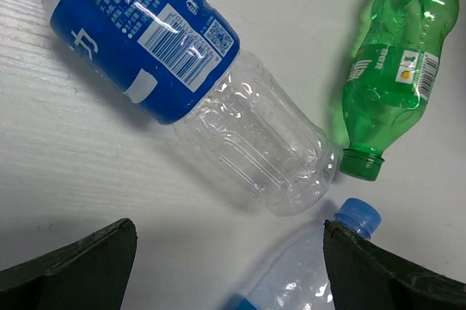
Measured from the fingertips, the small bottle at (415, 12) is 8.4 inches away.
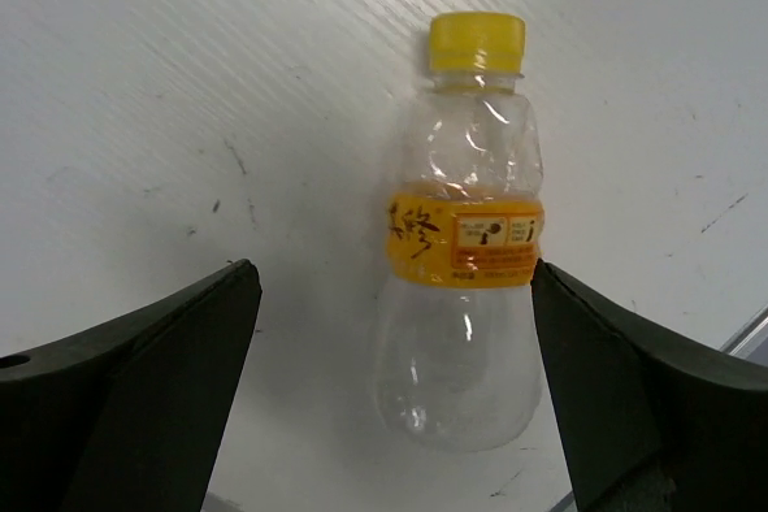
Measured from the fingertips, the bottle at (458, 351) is 3.8 inches away.
